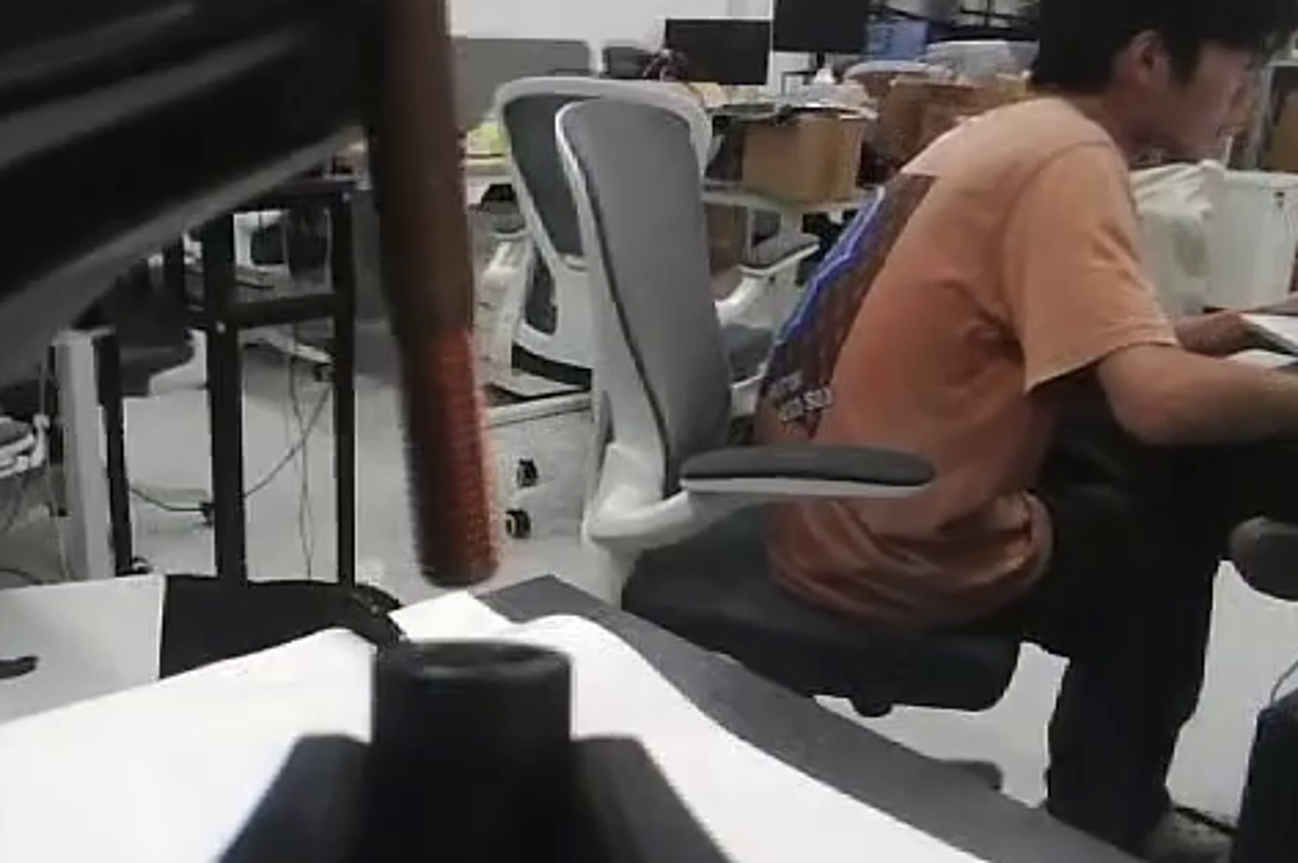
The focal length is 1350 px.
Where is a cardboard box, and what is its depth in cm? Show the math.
Location: (801, 158)
Opposite edges: (741, 158), (859, 158)
Size in the image = 859 - 741 = 118 px
Real size: about 28.8 cm
Depth = focal length * real size / size in the image = 1350 * 28.8 / 118 = 329.5 cm
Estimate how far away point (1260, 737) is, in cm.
145.3
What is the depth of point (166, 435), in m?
3.455
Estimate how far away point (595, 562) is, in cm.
157.9
